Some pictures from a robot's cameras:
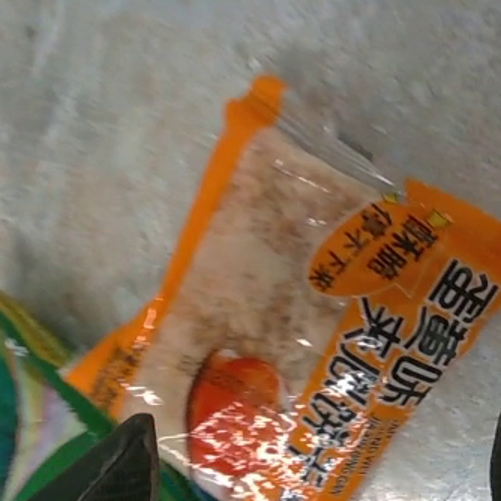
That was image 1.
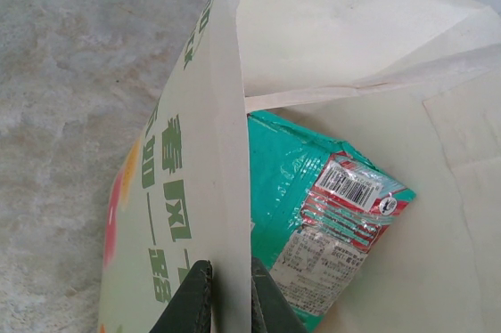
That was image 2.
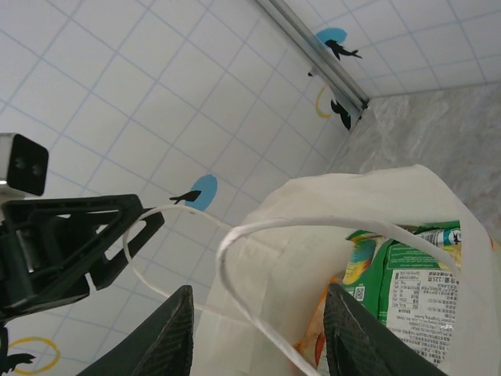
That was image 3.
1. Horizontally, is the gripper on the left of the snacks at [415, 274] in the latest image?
yes
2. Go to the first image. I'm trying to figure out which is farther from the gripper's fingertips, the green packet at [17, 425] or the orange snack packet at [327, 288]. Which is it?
green packet
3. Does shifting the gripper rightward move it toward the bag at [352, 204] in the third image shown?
yes
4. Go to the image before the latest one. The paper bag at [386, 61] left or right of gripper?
right
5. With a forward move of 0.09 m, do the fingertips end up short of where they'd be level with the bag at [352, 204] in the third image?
yes
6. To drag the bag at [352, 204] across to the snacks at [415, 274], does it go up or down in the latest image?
down
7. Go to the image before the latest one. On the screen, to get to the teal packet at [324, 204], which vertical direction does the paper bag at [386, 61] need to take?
down
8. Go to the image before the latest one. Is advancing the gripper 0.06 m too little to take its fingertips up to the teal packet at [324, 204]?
yes
